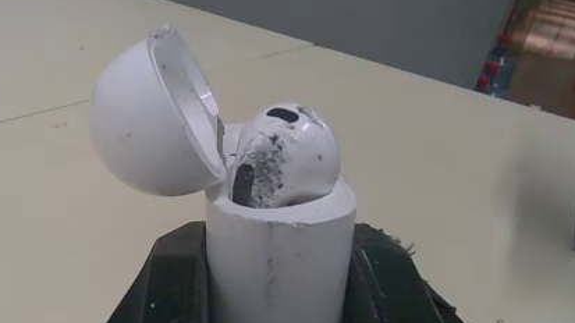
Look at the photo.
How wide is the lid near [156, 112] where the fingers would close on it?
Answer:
roughly 0.7 inches
